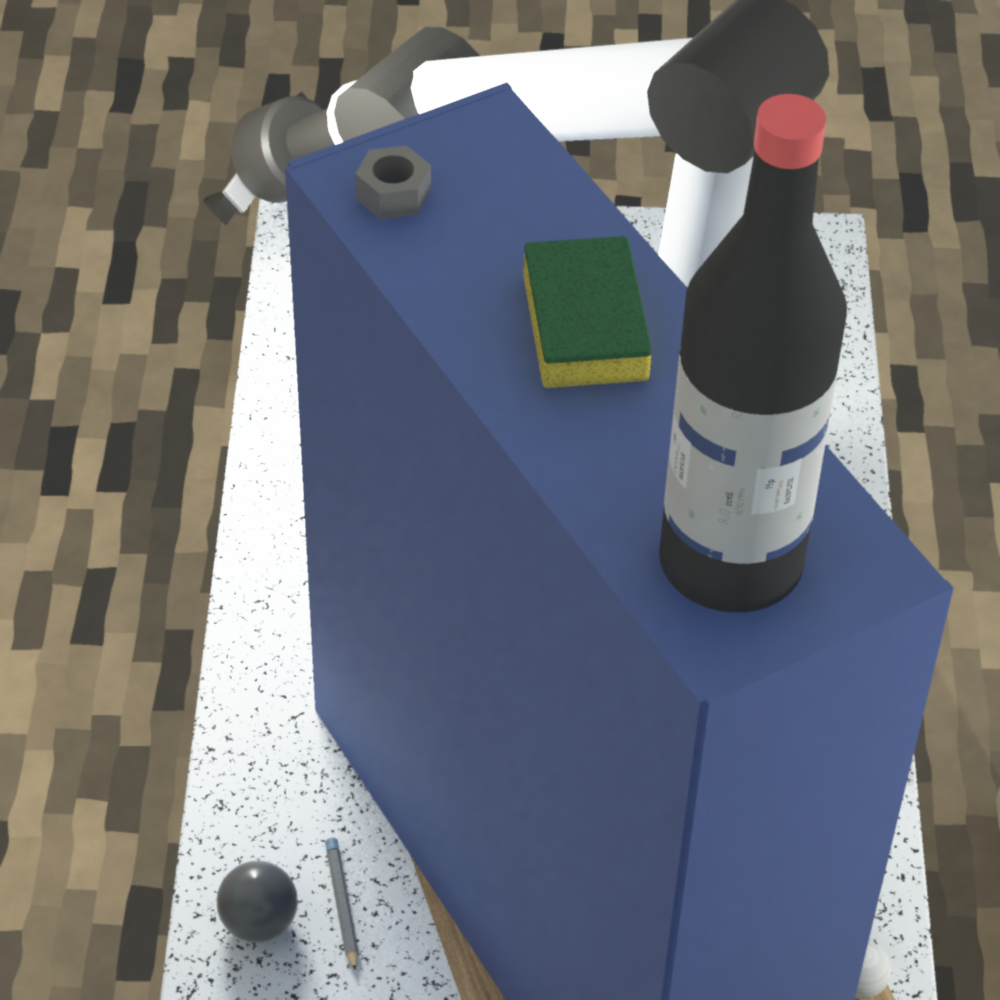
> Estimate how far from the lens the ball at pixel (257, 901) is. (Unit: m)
About 1.81 m.
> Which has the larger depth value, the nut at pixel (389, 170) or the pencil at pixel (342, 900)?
Probably the pencil.
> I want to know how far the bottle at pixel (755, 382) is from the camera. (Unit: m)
Depth: 1.22 m.
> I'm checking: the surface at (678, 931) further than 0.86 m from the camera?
Yes.
